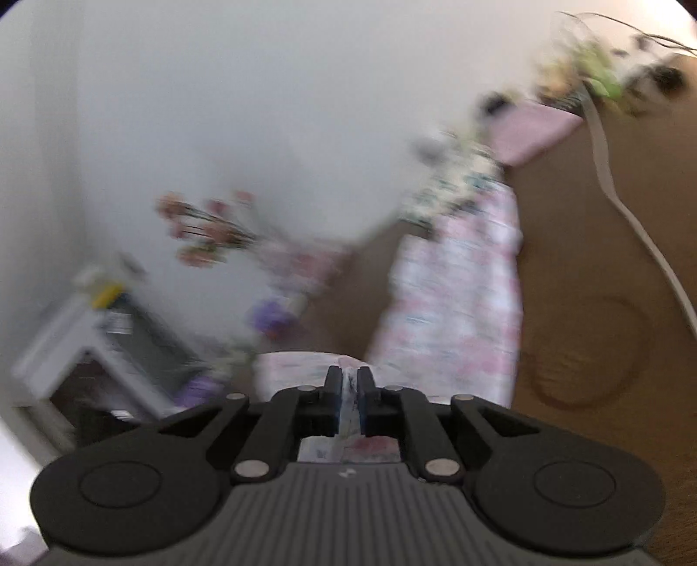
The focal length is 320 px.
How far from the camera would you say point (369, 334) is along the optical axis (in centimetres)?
39.7

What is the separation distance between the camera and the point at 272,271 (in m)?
1.100

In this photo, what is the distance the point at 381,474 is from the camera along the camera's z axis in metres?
0.055

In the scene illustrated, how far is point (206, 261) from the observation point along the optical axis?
111.0 cm

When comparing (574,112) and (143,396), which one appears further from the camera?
(143,396)

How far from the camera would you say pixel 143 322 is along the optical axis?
2631 mm

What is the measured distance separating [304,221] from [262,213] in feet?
0.557

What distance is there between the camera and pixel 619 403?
0.354ft

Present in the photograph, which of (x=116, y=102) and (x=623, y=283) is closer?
(x=623, y=283)

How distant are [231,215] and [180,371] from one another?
232.3cm

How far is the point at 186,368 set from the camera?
2.737 metres

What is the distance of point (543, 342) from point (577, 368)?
3.6 cm

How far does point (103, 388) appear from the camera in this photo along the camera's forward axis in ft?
9.003

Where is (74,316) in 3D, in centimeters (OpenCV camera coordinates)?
(-302.5, 24.1, 260.9)

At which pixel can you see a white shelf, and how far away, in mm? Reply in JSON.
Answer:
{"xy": [87, 340], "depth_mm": 2702}

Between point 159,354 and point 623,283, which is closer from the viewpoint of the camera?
point 623,283

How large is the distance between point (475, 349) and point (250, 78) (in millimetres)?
904

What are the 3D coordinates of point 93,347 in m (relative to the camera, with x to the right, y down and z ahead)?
(-2.840, 0.580, 2.734)
